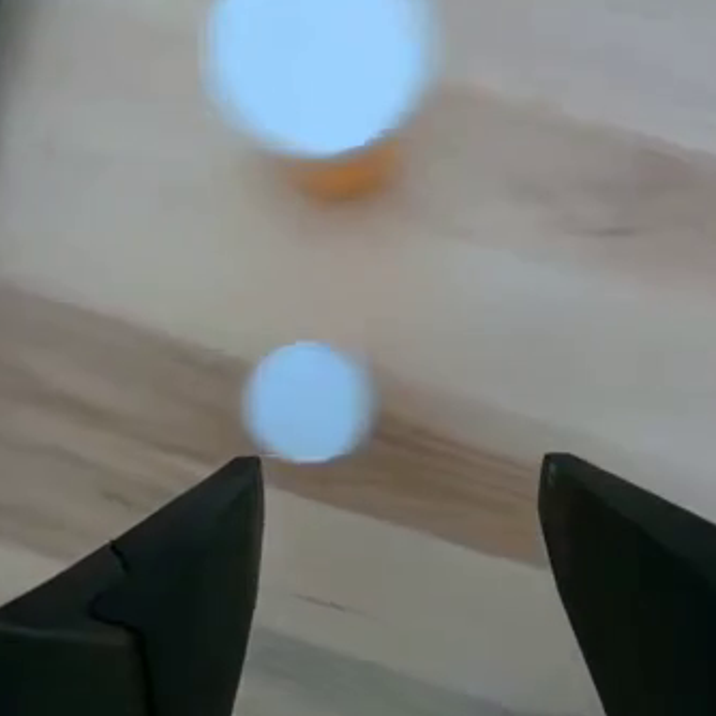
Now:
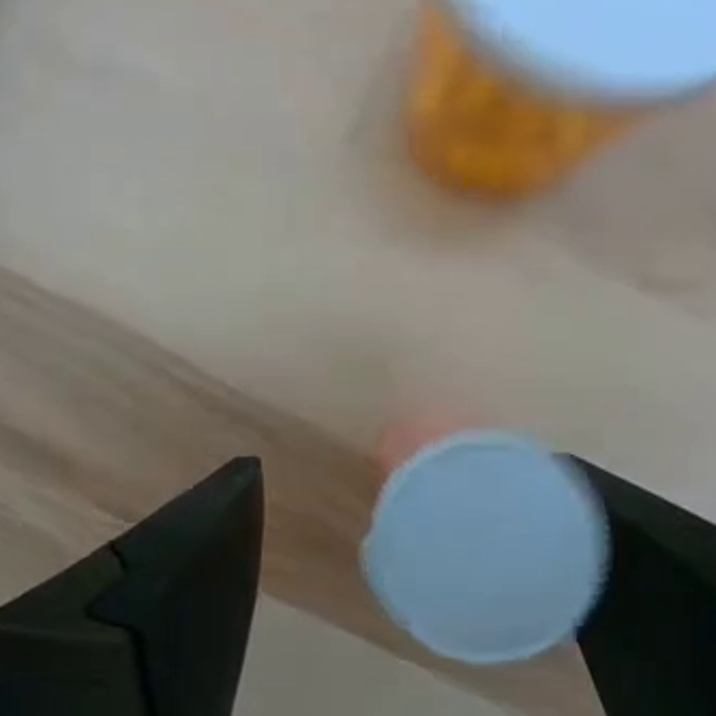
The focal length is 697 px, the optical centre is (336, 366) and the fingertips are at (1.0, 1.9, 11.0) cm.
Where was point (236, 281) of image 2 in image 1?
[210, 287]
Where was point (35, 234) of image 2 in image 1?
[68, 272]
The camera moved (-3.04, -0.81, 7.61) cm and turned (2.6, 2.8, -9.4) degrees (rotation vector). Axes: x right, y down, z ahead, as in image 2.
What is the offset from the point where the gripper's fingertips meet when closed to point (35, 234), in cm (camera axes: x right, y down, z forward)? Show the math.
In image 1: (68, 272)
Lens distortion: small, but the shift is too small to rely on once the turn is undone
Depth ≈ 14.6 cm
Right of the camera = (x - centre x) · depth / focal length = (35 - 336) · 14.6 / 697 = -6.3 cm
Down from the camera = (y - centre y) · depth / focal length = (234 - 366) · 14.6 / 697 = -2.8 cm
Offset = (right, down, depth) - fingertips = (-6.3, -2.8, 14.6) - (1.0, 1.9, 11.0) = (-7.3, -4.7, 3.6) cm
Between the fingers? no
